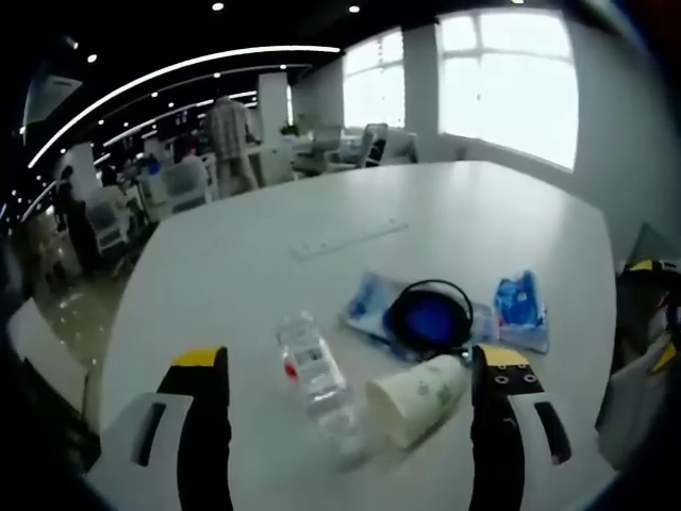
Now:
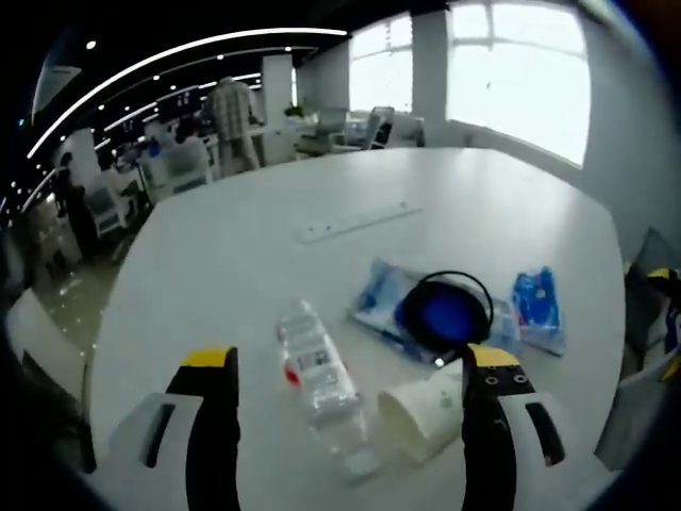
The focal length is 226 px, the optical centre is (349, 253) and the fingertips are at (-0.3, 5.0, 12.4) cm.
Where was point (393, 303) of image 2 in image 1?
[381, 310]
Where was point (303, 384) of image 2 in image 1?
[300, 377]
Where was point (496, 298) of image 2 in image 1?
[477, 303]
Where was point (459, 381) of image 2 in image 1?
[442, 374]
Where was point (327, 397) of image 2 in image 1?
[320, 387]
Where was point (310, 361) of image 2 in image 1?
[306, 357]
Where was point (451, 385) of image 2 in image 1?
[429, 376]
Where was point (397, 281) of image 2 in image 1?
[384, 290]
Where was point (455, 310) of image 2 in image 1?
[438, 314]
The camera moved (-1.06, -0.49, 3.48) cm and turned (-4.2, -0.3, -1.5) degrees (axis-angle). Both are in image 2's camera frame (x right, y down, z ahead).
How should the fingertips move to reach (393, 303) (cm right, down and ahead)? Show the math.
Same point in image 1: (381, 310)
Lens distortion: small
Without the rotation = (381, 310) rotated by (4.2, 0.3, 1.5) degrees = (380, 294)
Parallax in x = 380 - 393 = -13 px
Pixels from centre = 380 - 349 = 31 px
Depth = (focal length * move right - pixels from centre * move ahead) / parallax = (226 * (-1.06) - 31 * 3.48) / (-13) = (-239.56 - 107.88) / (-13) = -347.44 / (-13) = 26.7 cm
Right of the camera: about 5.4 cm
Down from the camera: about 6.2 cm
Offset = (right, down, depth) - fingertips = (5.4, 6.2, 26.7) - (-0.3, 5.0, 12.4) = (5.7, 1.2, 14.3) cm
Between the fingers? no
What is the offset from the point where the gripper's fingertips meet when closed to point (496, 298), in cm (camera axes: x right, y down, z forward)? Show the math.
Same point in image 1: (477, 303)
Lens distortion: too large to triangulate
Estimated depth: about 25.6 cm
Right of the camera: about 20.1 cm
Down from the camera: about 6.2 cm
Offset = (right, down, depth) - fingertips = (20.1, 6.2, 25.6) - (-0.3, 5.0, 12.4) = (20.4, 1.2, 13.2) cm
Between the fingers? no
